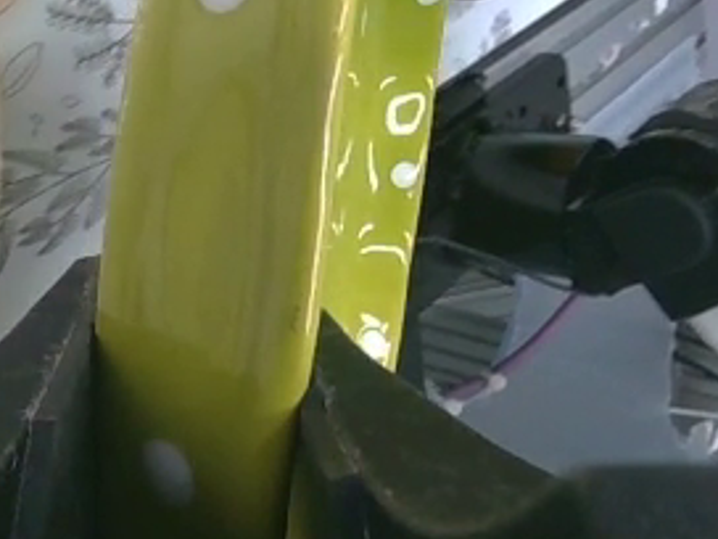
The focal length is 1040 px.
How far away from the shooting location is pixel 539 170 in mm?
441

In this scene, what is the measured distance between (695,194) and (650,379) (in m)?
0.359

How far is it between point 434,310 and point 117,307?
0.387 m

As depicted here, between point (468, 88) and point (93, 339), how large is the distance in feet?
1.275

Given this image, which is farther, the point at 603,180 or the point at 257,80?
the point at 603,180

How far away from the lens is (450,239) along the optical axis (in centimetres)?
46.8

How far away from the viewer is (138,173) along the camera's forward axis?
103 millimetres

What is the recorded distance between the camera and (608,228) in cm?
40.7

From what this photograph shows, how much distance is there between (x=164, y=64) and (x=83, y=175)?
0.217m

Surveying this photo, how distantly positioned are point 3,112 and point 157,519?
19.9 cm

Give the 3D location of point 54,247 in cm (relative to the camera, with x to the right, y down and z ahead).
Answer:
(-9.1, -0.6, 30.2)

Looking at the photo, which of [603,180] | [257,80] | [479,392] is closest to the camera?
[257,80]

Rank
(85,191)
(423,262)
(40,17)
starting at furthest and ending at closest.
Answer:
(423,262)
(85,191)
(40,17)

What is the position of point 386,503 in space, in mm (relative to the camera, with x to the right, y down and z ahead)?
(1, 14, 67)

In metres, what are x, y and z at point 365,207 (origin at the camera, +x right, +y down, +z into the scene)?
(0.001, -0.013, 0.224)

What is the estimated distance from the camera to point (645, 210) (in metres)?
0.394

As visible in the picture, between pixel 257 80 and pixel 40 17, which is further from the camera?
pixel 40 17

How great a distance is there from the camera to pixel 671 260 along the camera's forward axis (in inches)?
15.66

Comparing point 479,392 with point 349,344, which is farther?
point 479,392

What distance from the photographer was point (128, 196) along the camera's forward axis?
0.104 m

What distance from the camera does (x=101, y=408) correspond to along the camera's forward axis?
111 mm

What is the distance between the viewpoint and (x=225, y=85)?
0.096 m
